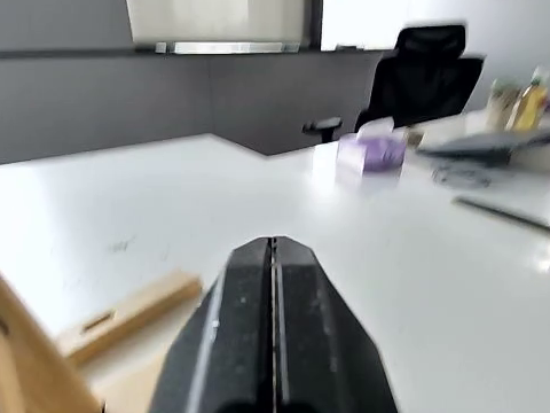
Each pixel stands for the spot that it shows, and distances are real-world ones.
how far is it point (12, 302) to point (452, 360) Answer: 337 millimeters
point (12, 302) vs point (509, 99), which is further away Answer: point (509, 99)
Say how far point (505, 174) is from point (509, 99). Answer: 496 millimeters
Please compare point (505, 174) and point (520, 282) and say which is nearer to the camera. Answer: point (520, 282)
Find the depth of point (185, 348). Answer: 63 millimeters
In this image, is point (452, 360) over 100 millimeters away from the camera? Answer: yes
